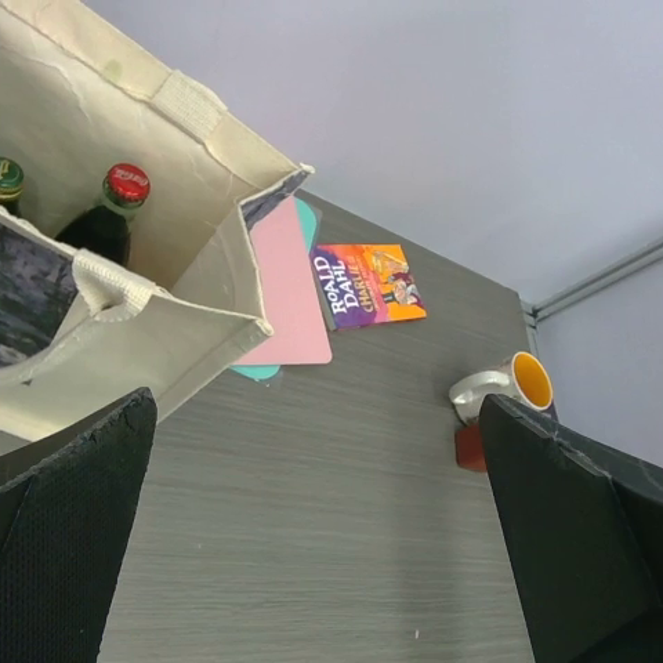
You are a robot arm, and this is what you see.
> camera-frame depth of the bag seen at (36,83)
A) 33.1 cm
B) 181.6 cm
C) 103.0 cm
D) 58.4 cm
A) 33.1 cm
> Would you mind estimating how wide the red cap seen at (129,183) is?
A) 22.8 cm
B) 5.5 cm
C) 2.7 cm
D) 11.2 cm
C) 2.7 cm
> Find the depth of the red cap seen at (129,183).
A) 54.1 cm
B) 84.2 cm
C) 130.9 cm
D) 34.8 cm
D) 34.8 cm
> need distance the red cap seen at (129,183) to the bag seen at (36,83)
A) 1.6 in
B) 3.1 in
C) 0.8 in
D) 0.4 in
B) 3.1 in
